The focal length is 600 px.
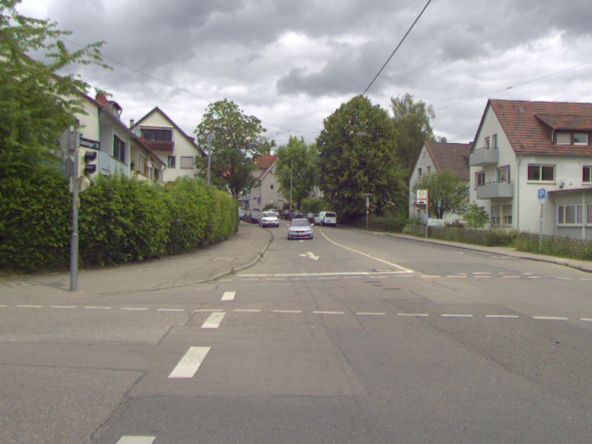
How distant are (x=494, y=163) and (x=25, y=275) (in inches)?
1587

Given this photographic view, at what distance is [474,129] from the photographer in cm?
5136

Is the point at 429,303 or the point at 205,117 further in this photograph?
the point at 205,117

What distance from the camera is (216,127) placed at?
6139 cm

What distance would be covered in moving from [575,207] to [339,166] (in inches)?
1273

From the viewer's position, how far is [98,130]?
105ft

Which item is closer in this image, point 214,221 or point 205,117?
point 214,221

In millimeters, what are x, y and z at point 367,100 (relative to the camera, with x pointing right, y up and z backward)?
(8935, 14765, -74905)

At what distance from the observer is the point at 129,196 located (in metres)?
18.6

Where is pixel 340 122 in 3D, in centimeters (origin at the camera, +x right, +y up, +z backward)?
(550, 1181, -7345)

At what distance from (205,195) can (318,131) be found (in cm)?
5138

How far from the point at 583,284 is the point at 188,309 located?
359 inches

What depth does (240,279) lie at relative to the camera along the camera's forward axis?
49.4 feet

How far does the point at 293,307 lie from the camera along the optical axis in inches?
409

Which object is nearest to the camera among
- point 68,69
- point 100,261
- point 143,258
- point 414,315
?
point 414,315

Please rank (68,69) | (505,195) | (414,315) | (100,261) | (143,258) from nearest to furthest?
(414,315) < (68,69) < (100,261) < (143,258) < (505,195)

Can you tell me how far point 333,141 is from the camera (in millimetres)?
74407

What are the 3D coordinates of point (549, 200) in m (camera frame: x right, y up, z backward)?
(18.67, 1.53, -44.66)

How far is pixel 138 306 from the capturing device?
10.4 m

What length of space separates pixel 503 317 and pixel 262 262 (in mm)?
11592

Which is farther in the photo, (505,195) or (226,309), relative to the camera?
(505,195)

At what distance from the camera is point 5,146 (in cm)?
1515

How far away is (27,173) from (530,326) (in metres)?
12.6
